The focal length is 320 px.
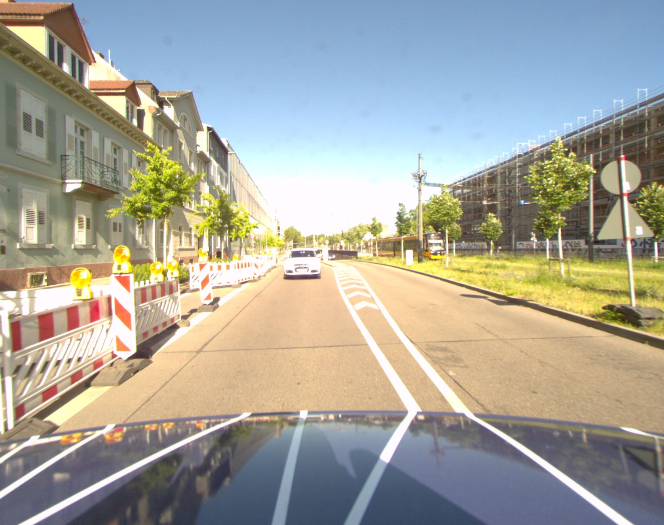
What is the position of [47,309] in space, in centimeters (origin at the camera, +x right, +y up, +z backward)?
(-390, -65, -408)

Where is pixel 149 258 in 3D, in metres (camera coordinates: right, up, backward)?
(-12.10, 0.23, -20.22)

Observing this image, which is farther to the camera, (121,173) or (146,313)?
(121,173)

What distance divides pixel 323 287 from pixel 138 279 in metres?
7.04

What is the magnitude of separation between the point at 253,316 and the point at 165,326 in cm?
243

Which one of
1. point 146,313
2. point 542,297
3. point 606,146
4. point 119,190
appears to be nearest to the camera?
point 146,313

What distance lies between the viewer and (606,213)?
56642 mm

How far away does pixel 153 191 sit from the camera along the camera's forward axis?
12.9 metres

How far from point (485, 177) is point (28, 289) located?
8633cm

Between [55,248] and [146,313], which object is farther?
[55,248]

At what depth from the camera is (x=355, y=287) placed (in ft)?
44.2

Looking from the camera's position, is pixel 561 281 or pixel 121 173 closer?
pixel 561 281

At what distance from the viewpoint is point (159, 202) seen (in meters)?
13.7

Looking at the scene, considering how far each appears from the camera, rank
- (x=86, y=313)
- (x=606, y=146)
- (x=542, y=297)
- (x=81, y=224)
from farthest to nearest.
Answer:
(x=606, y=146), (x=81, y=224), (x=542, y=297), (x=86, y=313)

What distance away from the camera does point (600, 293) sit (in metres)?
11.2

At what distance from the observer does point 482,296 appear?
34.5 ft

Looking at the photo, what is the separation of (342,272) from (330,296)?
11.0m

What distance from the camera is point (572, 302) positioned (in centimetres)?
838

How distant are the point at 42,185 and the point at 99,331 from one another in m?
11.7

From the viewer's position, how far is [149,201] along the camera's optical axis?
43.8 feet

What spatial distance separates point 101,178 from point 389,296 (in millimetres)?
14910

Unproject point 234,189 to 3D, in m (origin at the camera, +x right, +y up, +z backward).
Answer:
(-15.58, 11.52, -49.19)

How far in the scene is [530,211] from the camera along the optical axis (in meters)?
67.6
